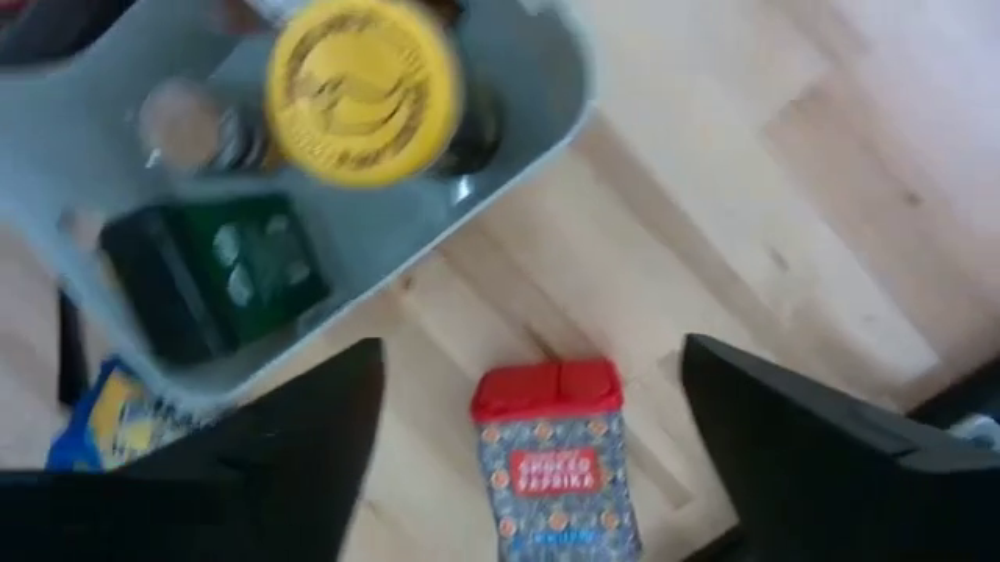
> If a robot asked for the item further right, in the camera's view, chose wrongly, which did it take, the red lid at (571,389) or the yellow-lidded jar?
the yellow-lidded jar
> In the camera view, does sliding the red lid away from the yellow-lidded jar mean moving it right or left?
right
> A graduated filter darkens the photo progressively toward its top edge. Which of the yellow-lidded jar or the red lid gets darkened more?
the yellow-lidded jar
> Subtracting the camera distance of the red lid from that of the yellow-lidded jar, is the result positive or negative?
negative
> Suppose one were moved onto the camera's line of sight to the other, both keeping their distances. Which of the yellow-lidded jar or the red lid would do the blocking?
the yellow-lidded jar
